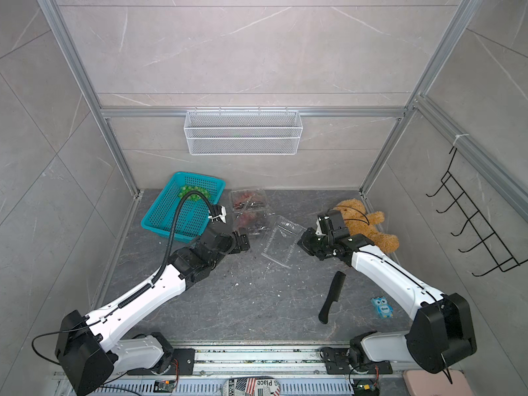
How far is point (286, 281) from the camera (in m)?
0.92
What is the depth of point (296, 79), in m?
0.85
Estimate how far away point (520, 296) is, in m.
0.59
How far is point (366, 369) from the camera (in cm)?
68.6
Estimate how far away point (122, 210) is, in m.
1.19
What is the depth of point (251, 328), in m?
0.82
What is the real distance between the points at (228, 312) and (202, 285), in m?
0.14
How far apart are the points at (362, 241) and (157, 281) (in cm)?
49.5
